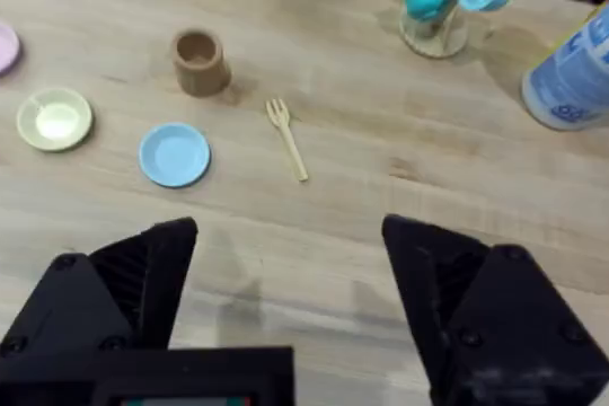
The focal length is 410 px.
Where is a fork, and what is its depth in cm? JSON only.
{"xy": [279, 116], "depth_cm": 50.9}
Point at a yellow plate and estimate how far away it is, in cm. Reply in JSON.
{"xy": [53, 113], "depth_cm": 47.7}
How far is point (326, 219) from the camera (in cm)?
48.3
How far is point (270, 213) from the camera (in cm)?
47.7
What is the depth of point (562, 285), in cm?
49.5
